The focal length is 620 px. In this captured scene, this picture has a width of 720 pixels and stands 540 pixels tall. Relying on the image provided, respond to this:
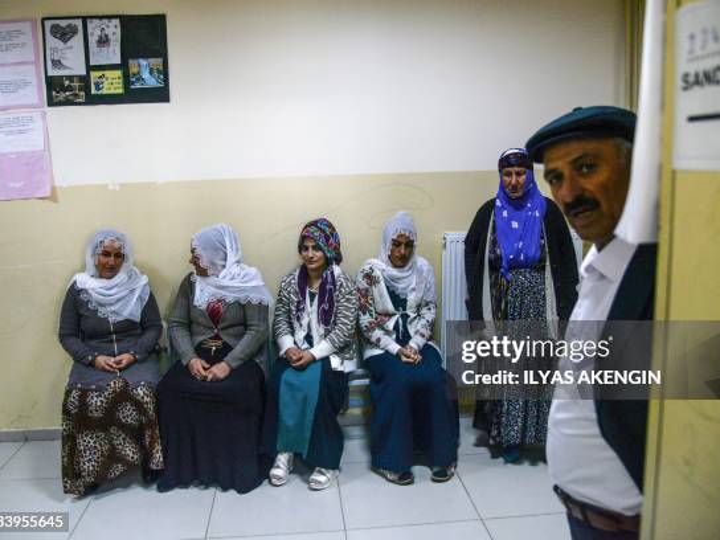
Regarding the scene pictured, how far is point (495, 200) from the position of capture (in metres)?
3.12

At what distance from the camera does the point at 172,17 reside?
123 inches

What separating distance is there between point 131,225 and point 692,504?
3036 millimetres

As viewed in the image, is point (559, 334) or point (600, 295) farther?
point (559, 334)

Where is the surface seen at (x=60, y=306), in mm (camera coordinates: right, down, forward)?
(-1589, 193, 3301)

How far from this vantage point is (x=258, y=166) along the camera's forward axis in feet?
10.7

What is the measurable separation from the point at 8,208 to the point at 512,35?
110 inches

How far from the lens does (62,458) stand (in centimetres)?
279

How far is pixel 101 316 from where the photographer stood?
3056 millimetres

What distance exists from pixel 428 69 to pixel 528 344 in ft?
4.99

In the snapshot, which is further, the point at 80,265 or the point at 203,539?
the point at 80,265

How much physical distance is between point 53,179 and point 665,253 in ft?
10.4

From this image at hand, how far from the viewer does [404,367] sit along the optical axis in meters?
2.98

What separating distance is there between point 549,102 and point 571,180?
250 cm

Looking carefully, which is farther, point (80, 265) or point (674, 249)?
point (80, 265)

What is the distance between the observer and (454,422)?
2956 mm

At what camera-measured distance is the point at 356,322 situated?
3.17 m

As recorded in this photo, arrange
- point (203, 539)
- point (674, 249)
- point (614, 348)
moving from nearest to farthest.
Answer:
point (674, 249) < point (614, 348) < point (203, 539)

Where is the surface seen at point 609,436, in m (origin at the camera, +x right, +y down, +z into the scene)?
(0.40, 0.26, 0.97)

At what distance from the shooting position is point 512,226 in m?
3.02

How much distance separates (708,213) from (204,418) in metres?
2.54

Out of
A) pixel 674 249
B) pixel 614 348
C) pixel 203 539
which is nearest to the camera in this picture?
pixel 674 249

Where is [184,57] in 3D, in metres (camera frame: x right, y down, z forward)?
(-0.89, -1.08, 3.15)
